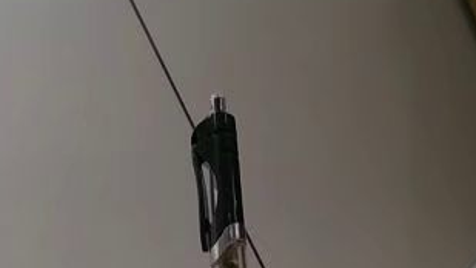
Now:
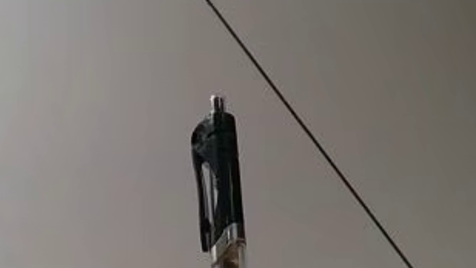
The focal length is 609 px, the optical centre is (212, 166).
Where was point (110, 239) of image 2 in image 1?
[2, 248]
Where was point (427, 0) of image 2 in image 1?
[339, 71]
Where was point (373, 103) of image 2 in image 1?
[279, 157]
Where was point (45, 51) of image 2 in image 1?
out of view
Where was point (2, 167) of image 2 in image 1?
out of view
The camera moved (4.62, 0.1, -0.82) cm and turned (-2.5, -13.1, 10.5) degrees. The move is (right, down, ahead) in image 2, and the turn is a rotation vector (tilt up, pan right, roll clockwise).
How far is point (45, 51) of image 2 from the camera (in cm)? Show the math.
Same point in image 1: out of view, so can't triangulate
Depth by eye ≈ 55.3 cm
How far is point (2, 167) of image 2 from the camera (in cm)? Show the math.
Same point in image 1: out of view, so can't triangulate
Depth by eye ≈ 51.3 cm
